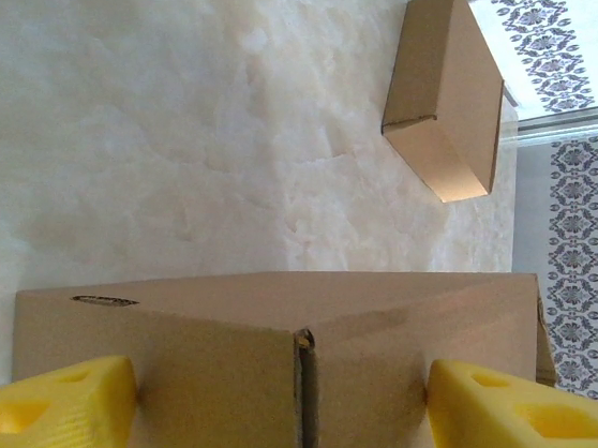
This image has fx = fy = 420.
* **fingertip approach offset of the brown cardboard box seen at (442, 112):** 12 in
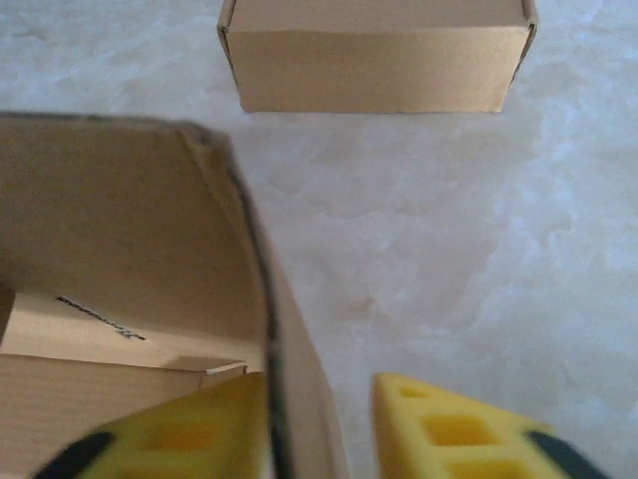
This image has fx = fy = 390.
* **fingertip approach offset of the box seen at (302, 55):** 6 in
